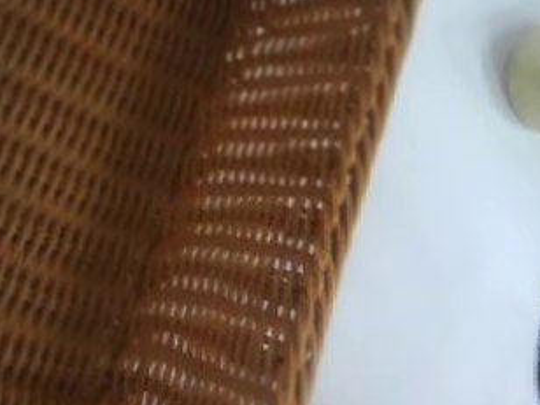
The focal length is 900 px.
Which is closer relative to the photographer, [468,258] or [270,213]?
[270,213]

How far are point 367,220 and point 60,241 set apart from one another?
158 mm

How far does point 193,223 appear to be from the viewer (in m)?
0.352

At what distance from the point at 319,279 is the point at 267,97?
8.6cm

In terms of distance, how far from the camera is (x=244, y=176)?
0.344m

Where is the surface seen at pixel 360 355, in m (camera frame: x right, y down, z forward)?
(0.042, 0.071, 0.431)

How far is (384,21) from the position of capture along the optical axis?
32.0cm

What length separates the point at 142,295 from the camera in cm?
34.8

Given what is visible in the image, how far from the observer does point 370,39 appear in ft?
1.058

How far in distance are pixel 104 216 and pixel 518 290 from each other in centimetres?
24.5

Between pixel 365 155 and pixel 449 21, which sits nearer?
pixel 365 155

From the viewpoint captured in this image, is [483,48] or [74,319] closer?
[74,319]

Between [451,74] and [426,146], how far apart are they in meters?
0.040

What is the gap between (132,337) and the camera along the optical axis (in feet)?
1.129

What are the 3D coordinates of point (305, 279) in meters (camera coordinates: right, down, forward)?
(0.012, 0.025, 0.303)

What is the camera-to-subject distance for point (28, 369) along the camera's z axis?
324 millimetres

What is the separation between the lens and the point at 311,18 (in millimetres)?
351

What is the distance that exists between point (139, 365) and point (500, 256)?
220 mm

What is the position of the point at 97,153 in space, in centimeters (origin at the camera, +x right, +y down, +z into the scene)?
(-6.5, -1.9, 34.0)

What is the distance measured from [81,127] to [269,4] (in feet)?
0.310

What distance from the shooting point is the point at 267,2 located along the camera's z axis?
37.0 centimetres
